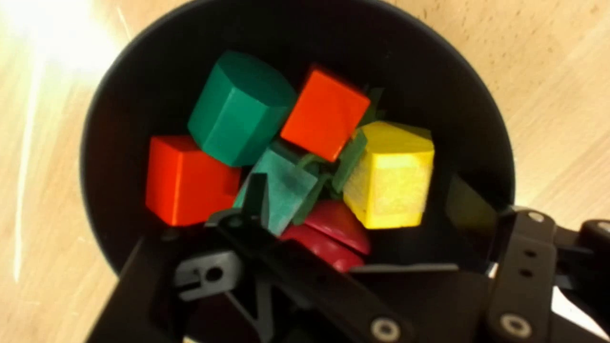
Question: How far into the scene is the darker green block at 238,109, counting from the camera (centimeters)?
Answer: 14.5 centimeters.

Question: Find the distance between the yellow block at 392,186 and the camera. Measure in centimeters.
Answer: 15.2 centimeters.

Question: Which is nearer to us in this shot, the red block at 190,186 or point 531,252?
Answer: Point 531,252.

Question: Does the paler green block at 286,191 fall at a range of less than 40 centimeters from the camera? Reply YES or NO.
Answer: YES.

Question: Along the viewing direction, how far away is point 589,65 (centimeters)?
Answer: 16.6 centimeters.

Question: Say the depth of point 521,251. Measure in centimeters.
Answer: 9.2 centimeters.

